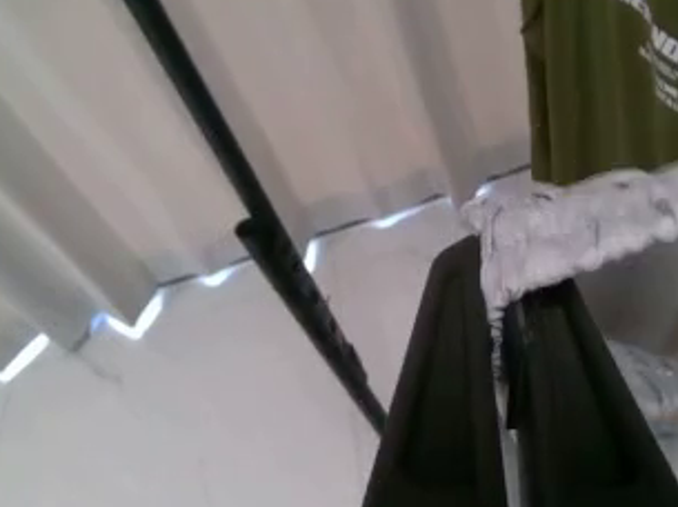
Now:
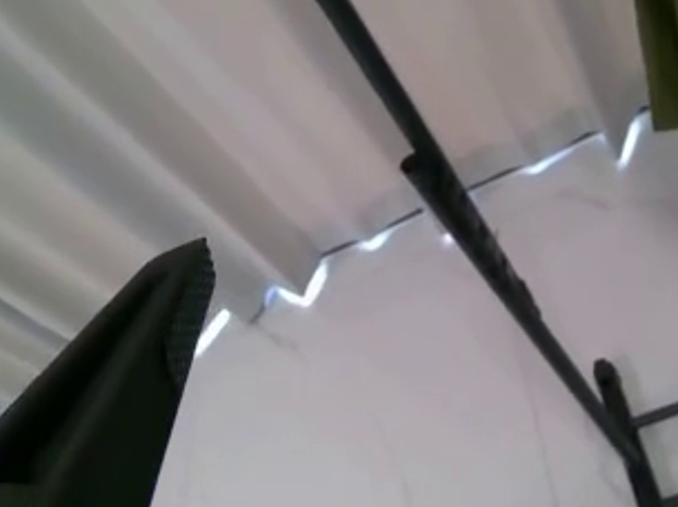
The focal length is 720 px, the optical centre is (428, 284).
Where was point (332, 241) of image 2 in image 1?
[172, 272]
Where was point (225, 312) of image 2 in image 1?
[43, 336]
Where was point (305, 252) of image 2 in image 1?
[141, 281]
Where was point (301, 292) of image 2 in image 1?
[131, 322]
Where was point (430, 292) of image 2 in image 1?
[267, 335]
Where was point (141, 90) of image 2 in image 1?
out of view
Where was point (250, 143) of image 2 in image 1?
[91, 164]
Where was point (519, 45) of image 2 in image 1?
[378, 105]
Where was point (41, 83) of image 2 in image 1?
out of view
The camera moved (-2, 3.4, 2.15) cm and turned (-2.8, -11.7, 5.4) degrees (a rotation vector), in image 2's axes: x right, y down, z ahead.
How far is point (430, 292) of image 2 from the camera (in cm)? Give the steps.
Same point in image 1: (267, 335)
Lens distortion: small
With the camera's turn undone = (267, 335) rotated by (2.8, 11.7, -5.4) degrees = (420, 307)
Disparity in y = 307 - 292 = 15 px
Pixels from centre = 307 - 284 = 23 px
Depth = (focal length * move down - pixels from centre * move ahead) / disparity = (720 * 3.4 - 23 * 2.15) / 15 = (2448 - 49.45) / 15 = 2398.55 / 15 = 159.9 cm
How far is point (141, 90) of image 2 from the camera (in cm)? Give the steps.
Same point in image 1: out of view, so can't triangulate
Depth by eye: about 132.7 cm
